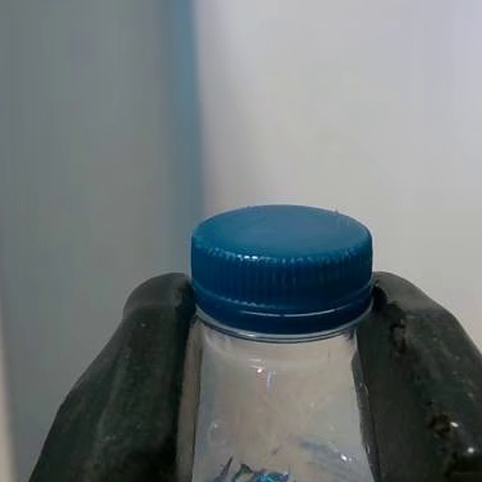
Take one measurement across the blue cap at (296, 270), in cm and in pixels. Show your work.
Actual span ≈ 2.8 cm
Opposite edges: (193, 270), (371, 270)
Span in pixels = 371 − 193 = 178 px
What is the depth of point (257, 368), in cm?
8.1
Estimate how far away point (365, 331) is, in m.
0.08
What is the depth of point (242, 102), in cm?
14.9
